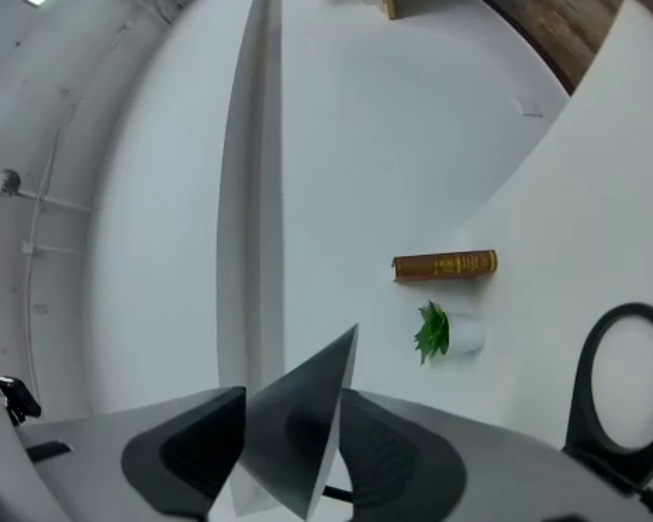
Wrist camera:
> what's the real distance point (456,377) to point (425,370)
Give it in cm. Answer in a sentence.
The 3D distance between point (456,377) and point (425,370) comes to 9.4 cm.
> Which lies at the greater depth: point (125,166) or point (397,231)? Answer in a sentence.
Between point (125,166) and point (397,231), the one lying at greater depth is point (125,166).
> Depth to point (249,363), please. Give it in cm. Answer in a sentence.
The camera is separated from point (249,363) by 69.3 cm.
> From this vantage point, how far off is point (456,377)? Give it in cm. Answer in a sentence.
Measured from the camera, point (456,377) is 52.2 cm away.
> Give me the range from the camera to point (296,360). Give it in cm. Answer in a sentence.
Judging by eye, point (296,360) is 65.6 cm from the camera.
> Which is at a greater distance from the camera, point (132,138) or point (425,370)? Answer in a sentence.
Comparing how far point (132,138) and point (425,370) are from the camera, the farther is point (132,138).
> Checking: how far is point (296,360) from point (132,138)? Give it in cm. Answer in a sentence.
The 3D distance between point (296,360) and point (132,138) comes to 174.0 cm.
